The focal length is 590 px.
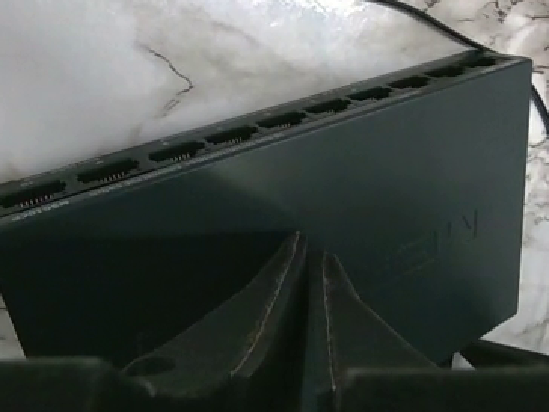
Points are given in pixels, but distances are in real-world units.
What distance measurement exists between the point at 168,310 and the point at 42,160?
4.4cm

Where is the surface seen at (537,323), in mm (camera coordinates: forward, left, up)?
(280, -129, -58)

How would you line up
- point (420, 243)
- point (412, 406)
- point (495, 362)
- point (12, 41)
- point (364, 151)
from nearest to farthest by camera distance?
point (412, 406), point (12, 41), point (364, 151), point (420, 243), point (495, 362)

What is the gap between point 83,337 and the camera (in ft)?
0.434

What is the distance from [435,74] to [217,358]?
4.82 inches

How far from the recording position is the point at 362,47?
173 millimetres

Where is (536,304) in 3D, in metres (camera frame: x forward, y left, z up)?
(0.273, -0.125, -0.047)

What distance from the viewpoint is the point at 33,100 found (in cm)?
13.4

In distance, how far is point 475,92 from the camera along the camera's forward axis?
0.168m

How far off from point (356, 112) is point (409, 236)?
45mm

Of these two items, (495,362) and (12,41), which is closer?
(12,41)

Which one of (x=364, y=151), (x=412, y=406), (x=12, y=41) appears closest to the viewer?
(x=412, y=406)

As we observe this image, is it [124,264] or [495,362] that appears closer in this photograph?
[124,264]

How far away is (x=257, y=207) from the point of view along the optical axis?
142 millimetres

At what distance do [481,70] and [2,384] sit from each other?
0.163 meters

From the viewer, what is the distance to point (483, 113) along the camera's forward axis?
173 mm

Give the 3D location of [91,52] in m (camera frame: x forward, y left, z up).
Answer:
(0.136, 0.041, 0.035)

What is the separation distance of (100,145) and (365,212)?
2.77 inches

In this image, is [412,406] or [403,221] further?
[403,221]

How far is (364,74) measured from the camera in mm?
177

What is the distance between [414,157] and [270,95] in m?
0.044

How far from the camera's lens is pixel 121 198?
4.94 inches

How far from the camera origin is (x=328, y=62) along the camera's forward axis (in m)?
0.169
